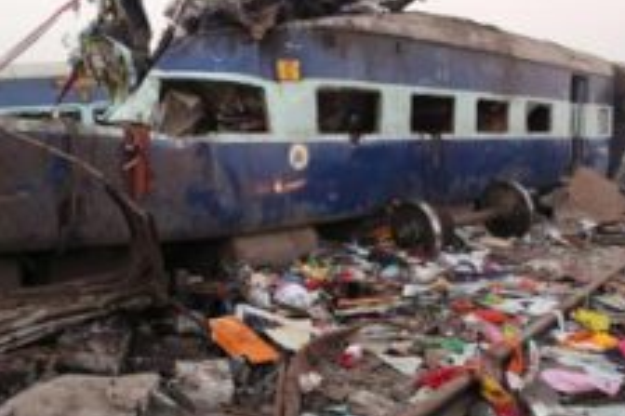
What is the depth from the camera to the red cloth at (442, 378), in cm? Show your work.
Opposite edges: (416, 384), (468, 367)
Actual size across the view ≈ 38.7 cm
Size in the image = √((468 − 416)² + (384 − 367)²) = 55 px
Focal length ≈ 680 px
Depth = focal length × actual size / size in the image = 680 × 38.7 / 55 = 478.5 cm
